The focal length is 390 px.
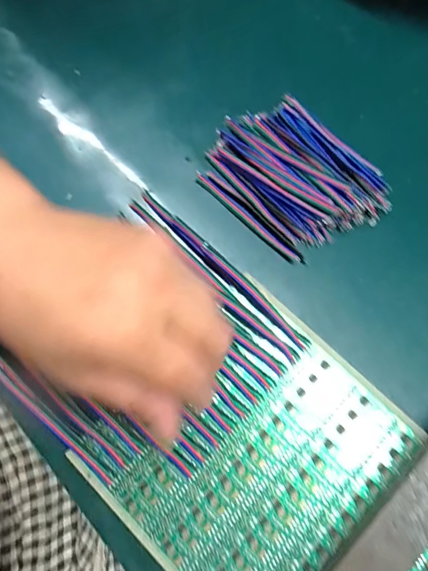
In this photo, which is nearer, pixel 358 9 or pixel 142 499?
pixel 142 499

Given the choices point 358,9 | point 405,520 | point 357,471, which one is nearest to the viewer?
point 405,520

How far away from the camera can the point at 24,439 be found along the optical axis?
26.3 cm

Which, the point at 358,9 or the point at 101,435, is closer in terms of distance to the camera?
the point at 101,435

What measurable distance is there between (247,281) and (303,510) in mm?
145

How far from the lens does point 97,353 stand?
14.4cm

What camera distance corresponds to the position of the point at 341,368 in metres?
0.25

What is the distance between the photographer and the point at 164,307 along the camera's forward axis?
152mm

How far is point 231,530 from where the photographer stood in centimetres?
22.5

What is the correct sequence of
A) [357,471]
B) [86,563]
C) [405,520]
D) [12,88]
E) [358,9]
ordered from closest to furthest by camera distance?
[405,520] → [357,471] → [86,563] → [12,88] → [358,9]

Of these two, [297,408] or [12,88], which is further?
[12,88]

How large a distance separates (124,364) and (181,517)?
0.435 feet

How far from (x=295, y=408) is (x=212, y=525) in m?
0.09

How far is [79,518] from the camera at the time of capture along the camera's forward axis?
0.877 feet

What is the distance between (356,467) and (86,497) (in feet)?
0.55

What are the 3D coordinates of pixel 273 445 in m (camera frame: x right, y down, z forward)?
(0.037, 0.100, 0.238)

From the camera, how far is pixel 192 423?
24.0 cm

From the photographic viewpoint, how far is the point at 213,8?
492 mm

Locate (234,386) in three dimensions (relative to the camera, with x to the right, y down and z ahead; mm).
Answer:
(13, 66, 248)

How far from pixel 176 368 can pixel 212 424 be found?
0.10 meters

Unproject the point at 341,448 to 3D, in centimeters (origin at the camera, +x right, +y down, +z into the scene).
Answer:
(7.9, 10.2, 23.9)

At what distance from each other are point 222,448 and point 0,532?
14.6cm

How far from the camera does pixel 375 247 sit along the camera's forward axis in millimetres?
281
